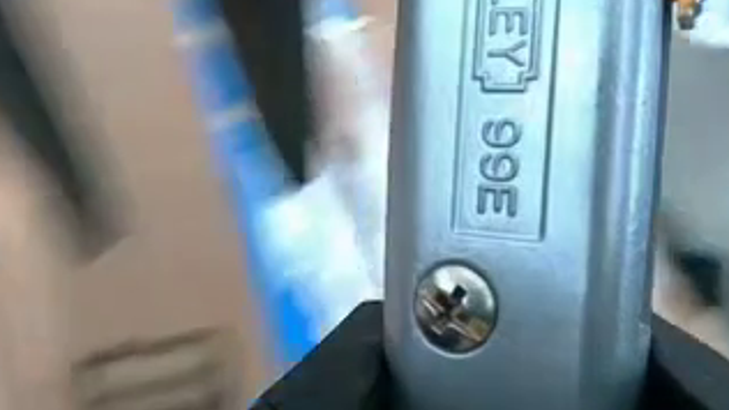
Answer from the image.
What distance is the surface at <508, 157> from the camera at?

about 7.5 centimetres

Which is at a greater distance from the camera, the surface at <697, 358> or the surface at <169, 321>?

the surface at <169, 321>

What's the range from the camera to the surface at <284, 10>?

about 15.1 centimetres

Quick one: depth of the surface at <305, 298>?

about 24.4 centimetres

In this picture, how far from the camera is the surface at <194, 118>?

about 29.0 centimetres

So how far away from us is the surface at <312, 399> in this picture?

about 7.5 centimetres

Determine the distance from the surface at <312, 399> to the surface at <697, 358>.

about 4.3 centimetres

